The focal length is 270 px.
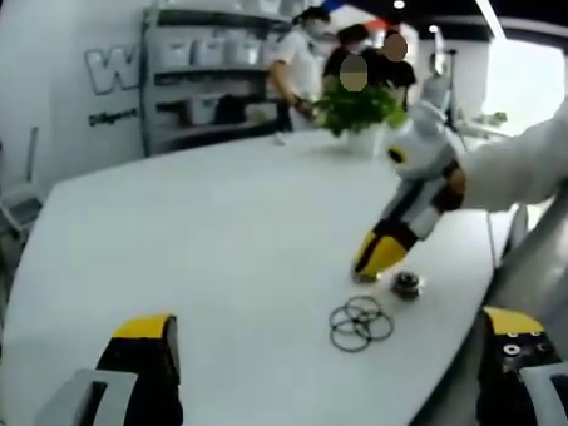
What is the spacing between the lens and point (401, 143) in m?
0.26

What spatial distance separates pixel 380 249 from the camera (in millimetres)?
259

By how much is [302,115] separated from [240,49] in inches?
43.57

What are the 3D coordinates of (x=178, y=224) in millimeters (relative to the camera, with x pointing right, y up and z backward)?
(-210, -26, -501)

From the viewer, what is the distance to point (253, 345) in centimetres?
25.4

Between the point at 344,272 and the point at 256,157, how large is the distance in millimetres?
706

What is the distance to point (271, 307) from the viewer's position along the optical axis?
0.30 m

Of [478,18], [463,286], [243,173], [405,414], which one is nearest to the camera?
[405,414]

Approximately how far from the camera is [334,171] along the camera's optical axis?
0.79 meters

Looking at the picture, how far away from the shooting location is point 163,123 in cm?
234.5

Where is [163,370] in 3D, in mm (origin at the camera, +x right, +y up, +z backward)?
(-42, -53, -72)

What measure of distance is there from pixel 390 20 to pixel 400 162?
4780mm

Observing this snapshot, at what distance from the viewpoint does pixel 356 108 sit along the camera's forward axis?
2.827ft

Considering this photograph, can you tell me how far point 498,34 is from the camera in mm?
2653

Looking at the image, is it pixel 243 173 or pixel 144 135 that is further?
pixel 144 135

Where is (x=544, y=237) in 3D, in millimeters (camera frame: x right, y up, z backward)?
(354, -44, -233)

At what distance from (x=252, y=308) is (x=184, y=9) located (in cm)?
232.4

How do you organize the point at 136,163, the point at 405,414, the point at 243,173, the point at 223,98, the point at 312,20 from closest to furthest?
1. the point at 405,414
2. the point at 243,173
3. the point at 136,163
4. the point at 312,20
5. the point at 223,98

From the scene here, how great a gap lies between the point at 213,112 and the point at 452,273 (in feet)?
7.83

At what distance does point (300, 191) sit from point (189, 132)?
1.82m

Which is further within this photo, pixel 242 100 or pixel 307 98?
pixel 242 100

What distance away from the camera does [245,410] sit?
185mm
